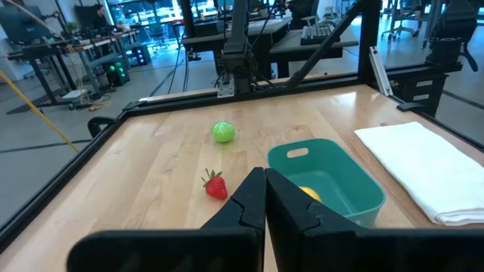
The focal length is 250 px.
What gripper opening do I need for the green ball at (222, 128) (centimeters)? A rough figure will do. 5
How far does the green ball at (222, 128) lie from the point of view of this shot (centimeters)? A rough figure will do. 51
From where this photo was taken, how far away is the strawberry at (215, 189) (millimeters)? 367
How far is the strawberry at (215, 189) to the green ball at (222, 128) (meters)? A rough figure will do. 0.17
